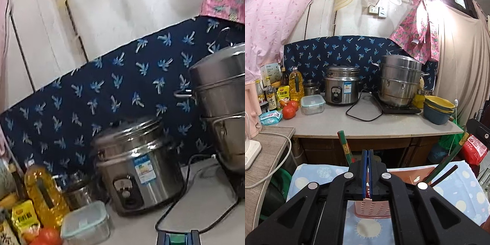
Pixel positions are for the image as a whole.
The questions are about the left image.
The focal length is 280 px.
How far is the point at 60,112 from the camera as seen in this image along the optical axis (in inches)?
45.73

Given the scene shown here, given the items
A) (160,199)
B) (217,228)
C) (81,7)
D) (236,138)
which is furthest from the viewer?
(81,7)

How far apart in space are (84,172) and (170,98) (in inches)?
18.99

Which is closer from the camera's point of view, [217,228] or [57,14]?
[217,228]

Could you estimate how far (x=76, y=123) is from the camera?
45.60 inches

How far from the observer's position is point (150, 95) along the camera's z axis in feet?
3.475

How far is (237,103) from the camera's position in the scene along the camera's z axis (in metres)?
0.638

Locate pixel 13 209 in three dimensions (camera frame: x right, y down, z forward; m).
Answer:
(-0.399, 0.291, 0.935)

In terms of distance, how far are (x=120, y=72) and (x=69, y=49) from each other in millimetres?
308

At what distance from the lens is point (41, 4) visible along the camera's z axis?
1.228 metres

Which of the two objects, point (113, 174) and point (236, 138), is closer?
point (236, 138)

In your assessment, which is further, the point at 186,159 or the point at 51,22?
the point at 51,22

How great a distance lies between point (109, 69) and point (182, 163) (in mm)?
466

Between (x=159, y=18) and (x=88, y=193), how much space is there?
74.5 cm

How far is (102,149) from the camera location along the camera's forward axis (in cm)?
85.0

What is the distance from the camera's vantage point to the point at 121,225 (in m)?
0.825

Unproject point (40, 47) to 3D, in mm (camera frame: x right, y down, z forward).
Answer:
(-388, -355, 1255)

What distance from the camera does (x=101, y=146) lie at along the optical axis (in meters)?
0.851

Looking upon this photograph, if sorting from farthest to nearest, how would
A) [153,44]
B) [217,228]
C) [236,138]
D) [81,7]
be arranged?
[81,7] → [153,44] → [236,138] → [217,228]

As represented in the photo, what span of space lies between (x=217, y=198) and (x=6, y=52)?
3.784 ft

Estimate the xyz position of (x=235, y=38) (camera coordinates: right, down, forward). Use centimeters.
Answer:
(38.9, -31.8, 94.4)

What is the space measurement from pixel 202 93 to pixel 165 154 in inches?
8.76

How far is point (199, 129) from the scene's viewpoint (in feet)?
3.499
